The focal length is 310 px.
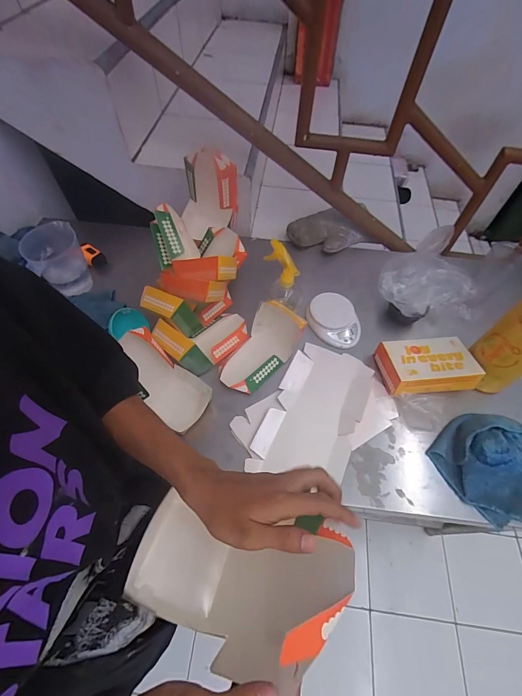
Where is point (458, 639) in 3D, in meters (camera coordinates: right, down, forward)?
(0.676, 0.999, 1.077)

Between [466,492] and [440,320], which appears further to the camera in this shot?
[440,320]

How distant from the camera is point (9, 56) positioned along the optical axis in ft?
2.26

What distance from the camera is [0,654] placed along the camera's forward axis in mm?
222

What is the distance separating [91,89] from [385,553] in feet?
5.53

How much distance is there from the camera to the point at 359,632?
3.574ft

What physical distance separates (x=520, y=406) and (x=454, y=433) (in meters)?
0.20

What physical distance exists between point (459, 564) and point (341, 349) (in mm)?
1086

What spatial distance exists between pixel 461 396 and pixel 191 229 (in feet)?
2.53

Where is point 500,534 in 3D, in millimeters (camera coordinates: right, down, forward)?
(946, 736, 1242)

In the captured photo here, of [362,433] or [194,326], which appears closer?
[362,433]

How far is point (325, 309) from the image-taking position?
2.492ft

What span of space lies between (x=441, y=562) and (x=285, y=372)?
104.4 cm

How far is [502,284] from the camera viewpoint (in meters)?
0.79

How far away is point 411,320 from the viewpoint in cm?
76.8

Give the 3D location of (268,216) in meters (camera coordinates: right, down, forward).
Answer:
(0.024, -0.412, 0.987)

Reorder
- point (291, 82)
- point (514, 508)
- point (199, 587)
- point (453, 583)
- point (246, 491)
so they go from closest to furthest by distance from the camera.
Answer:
point (246, 491)
point (199, 587)
point (514, 508)
point (453, 583)
point (291, 82)

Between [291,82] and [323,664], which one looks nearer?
[323,664]

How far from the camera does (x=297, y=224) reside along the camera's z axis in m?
0.91

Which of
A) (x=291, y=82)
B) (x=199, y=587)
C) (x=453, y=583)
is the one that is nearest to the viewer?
(x=199, y=587)

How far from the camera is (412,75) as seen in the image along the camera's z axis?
23.48 inches

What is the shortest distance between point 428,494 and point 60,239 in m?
0.97

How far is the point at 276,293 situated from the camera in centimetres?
75.4
